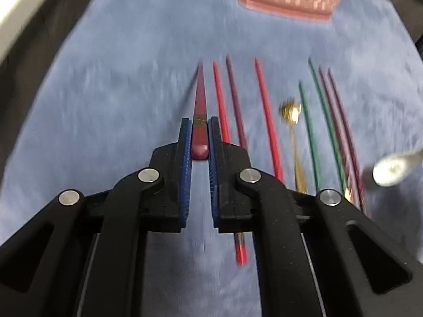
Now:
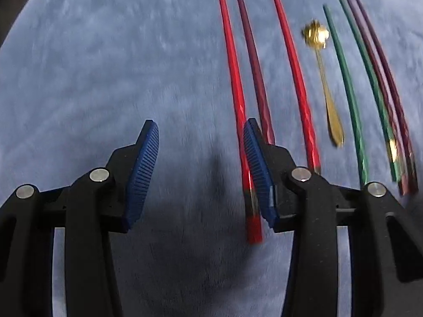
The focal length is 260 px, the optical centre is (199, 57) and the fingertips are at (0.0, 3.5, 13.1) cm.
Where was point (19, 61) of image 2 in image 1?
[51, 127]
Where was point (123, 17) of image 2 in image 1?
[138, 96]
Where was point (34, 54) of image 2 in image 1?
[65, 122]
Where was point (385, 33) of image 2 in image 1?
[351, 101]
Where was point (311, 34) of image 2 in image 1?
[286, 112]
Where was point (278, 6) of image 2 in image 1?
[262, 85]
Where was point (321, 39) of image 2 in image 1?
[294, 117]
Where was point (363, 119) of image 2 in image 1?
[324, 176]
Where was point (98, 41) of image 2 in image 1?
[120, 116]
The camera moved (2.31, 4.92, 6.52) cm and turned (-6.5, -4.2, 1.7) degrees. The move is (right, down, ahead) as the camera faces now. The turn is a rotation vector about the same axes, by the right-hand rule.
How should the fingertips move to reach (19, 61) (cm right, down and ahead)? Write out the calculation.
Same point in image 1: (51, 127)
Lens distortion: too large to triangulate
Estimated depth ≈ 19.2 cm
Right of the camera ≈ -16.1 cm
Down from the camera ≈ 0.3 cm
From the fingertips = (right, down, depth) − fingertips = (-16.1, 0.3, 19.2) − (0.0, 3.5, 13.1) = (-16.1, -3.2, 6.1) cm
Would closing now pinch that exact spot? no
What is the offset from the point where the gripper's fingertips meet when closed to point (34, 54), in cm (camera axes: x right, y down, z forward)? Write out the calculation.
Same point in image 1: (65, 122)
Lens distortion: too large to triangulate
Estimated depth ≈ 19.8 cm
Right of the camera ≈ -14.7 cm
Down from the camera ≈ -0.3 cm
From the fingertips = (right, down, depth) − fingertips = (-14.7, -0.3, 19.8) − (0.0, 3.5, 13.1) = (-14.7, -3.8, 6.7) cm
Would closing now pinch that exact spot? no
